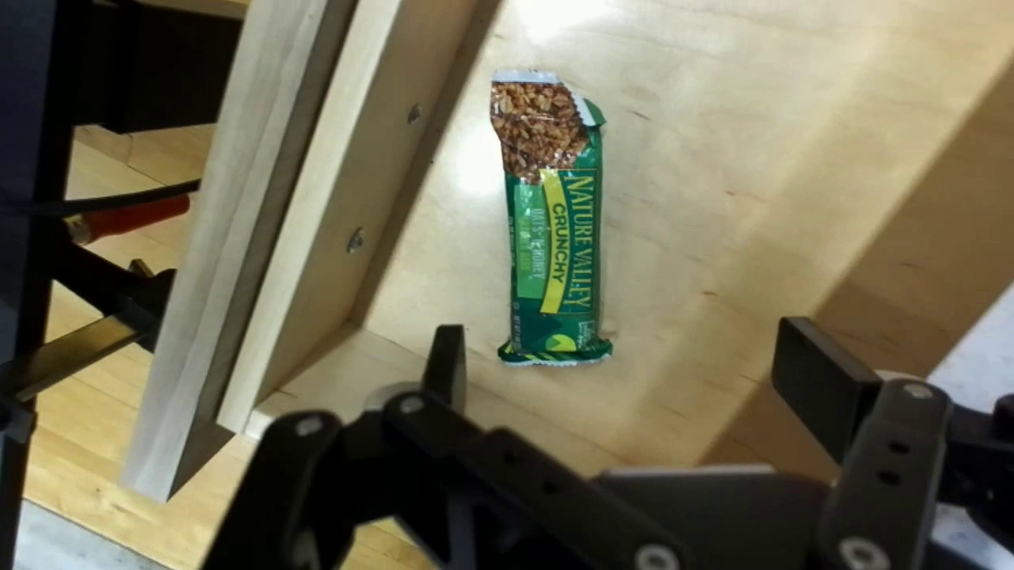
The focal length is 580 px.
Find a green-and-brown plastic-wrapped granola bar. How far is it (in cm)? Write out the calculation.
Position in the image: (547, 121)
Endpoints: (546, 73), (556, 365)
Apparent size = √((556 − 546)² + (365 − 73)²) = 292 px
Actual size ≈ 13.3 cm
Distance = focal length × actual size ÷ apparent size = 580 × 13.3 ÷ 292 = 26.4 cm
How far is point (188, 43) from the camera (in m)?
0.371
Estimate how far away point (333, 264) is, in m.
0.235
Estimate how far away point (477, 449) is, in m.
0.093
